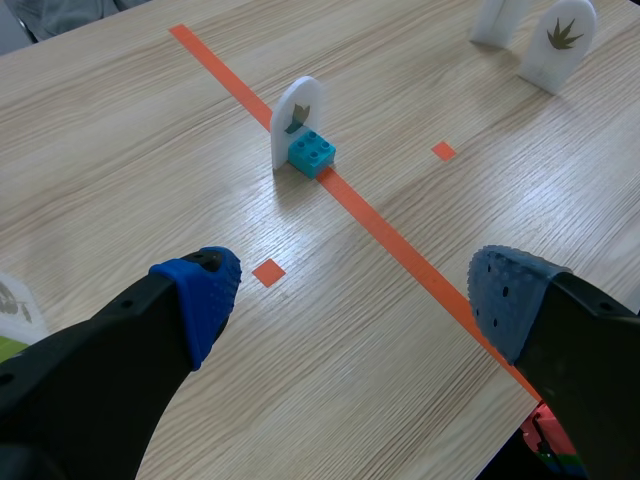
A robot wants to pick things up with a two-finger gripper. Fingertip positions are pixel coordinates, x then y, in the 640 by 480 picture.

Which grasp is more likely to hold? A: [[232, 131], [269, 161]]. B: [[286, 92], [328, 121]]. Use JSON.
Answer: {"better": "B", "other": "misses"}

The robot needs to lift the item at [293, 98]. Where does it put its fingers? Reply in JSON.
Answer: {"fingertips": [[251, 128], [336, 96]]}

